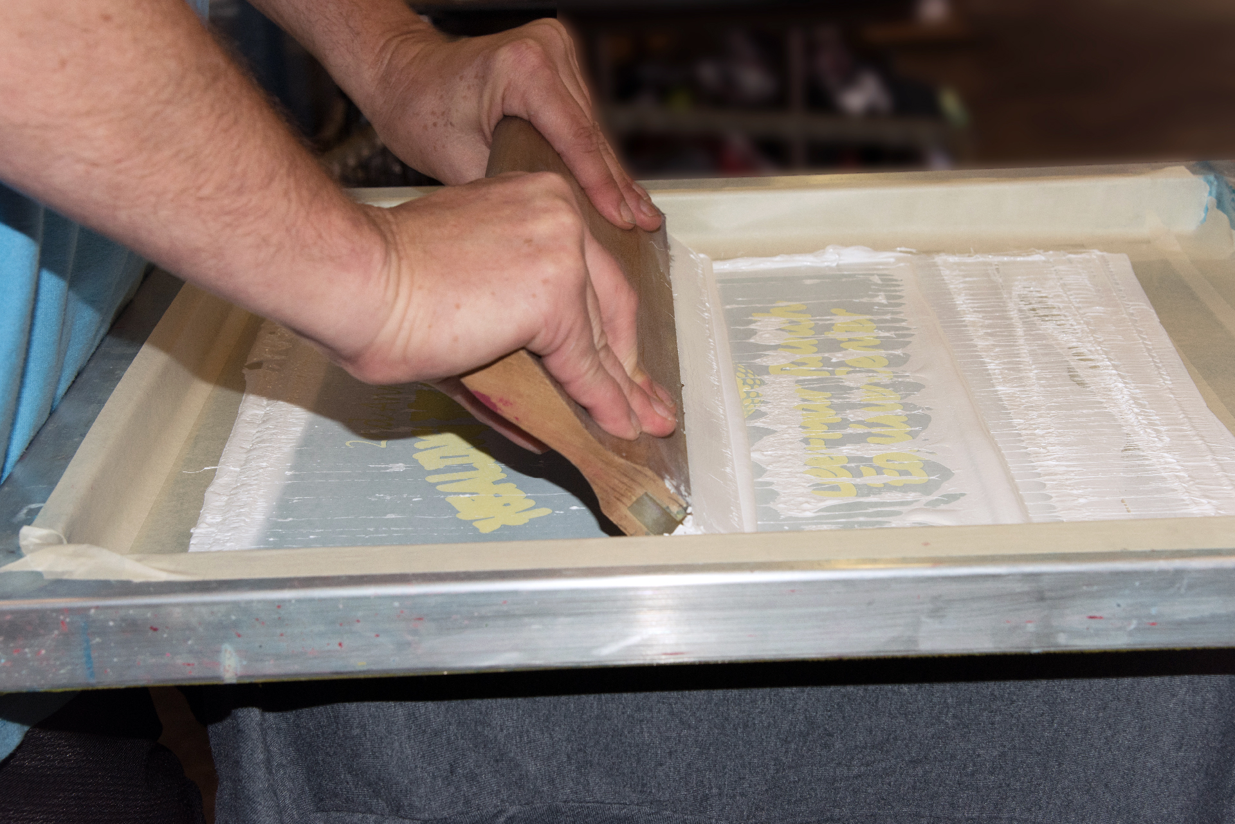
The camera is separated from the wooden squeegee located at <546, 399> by 777 millimeters.
